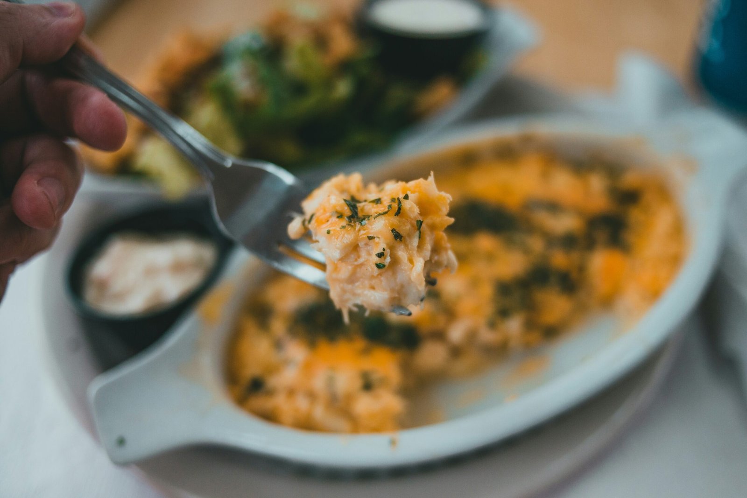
What is the distance between the camera and the dark dipping cup at <159, 319>? Measure in cm. 23.8
distance the white plate at <467, 101> and the white dipping sauce at <145, 272>
Measure in cm. 14.8
Report the depth value at the spot at pixel <201, 378>. Measure in cm. 20.8
How long would a straight line from the dark dipping cup at <159, 319> to the stainless steel fork at <226, 178> be? Measure in cm. 6.6
